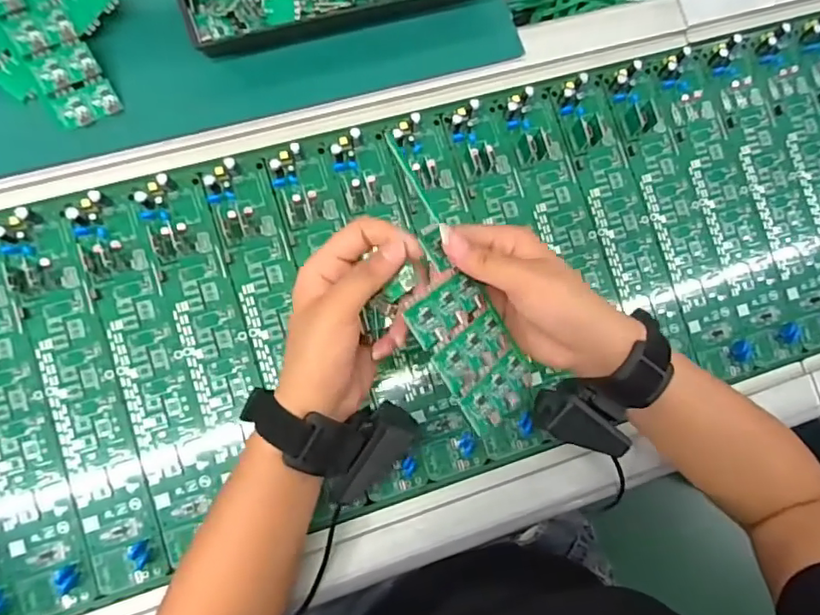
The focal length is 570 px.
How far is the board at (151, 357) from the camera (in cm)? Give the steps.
Edges: (99, 194), (198, 524)
Actual size ≈ 25.3 cm
Size in pixels = sqrt((198 - 99)^2 + (524 - 194)^2) = 345 px
Distance from the camera = focal length * actual size / size in pixels = 570 * 25.3 / 345 = 41.8 cm
